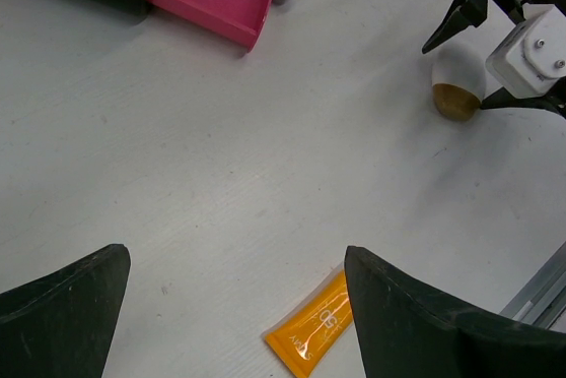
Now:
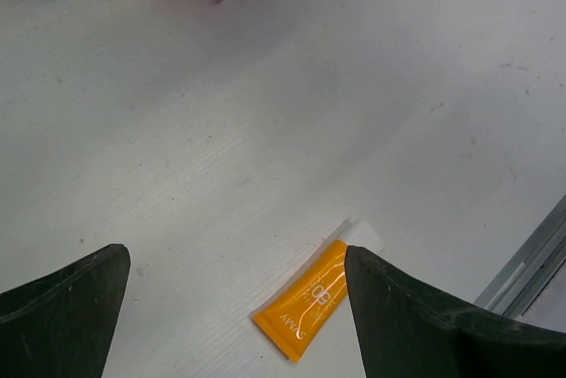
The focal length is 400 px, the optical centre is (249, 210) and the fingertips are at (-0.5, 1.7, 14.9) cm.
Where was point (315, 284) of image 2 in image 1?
[323, 309]
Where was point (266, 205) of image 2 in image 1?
[280, 235]
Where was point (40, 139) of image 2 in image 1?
[85, 170]
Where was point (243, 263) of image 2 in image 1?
[258, 287]
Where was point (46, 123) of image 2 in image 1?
[91, 156]
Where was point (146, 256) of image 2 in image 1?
[170, 276]
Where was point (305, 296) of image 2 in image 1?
[313, 319]
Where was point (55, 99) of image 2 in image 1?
[100, 136]
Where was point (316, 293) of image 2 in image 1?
[324, 317]
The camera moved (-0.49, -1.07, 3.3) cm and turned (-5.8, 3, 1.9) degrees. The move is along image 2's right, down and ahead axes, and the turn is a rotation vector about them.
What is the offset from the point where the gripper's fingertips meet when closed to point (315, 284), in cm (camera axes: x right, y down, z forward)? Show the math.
Match in image 1: (323, 309)
Lens distortion: small
Corrected for the turn = (323, 309) rotated by (5.8, -3, -1.9) degrees = (303, 264)
Parallax in y = 264 - 284 = -20 px
Pixels from centre = 264 - 210 = 54 px
Depth = (focal length * move down - pixels from centre * move ahead) / parallax = (400 * (-1.07) - 54 * 3.3) / (-20) = (-428 - 178.2) / (-20) = -606.2 / (-20) = 30.3 cm
Right of the camera = (x - centre x) * depth / focal length = (315 - 249) * 30.3 / 400 = 5.0 cm
Down from the camera = (y - centre y) * depth / focal length = (284 - 210) * 30.3 / 400 = 5.6 cm
Offset = (right, down, depth) - fingertips = (5.0, 5.6, 30.3) - (-0.5, 1.7, 14.9) = (5.5, 3.9, 15.4) cm
Between the fingers? no
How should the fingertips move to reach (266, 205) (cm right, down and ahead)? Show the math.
Match in image 1: (280, 235)
Lens distortion: small, but the point shifts too little to triangulate reliably
Depth: about 31.4 cm
Right of the camera = (x - centre x) * depth / focal length = (266 - 249) * 31.4 / 400 = 1.3 cm
Down from the camera = (y - centre y) * depth / focal length = (205 - 210) * 31.4 / 400 = -0.4 cm
Offset = (right, down, depth) - fingertips = (1.3, -0.4, 31.4) - (-0.5, 1.7, 14.9) = (1.8, -2.1, 16.5) cm
Between the fingers? no
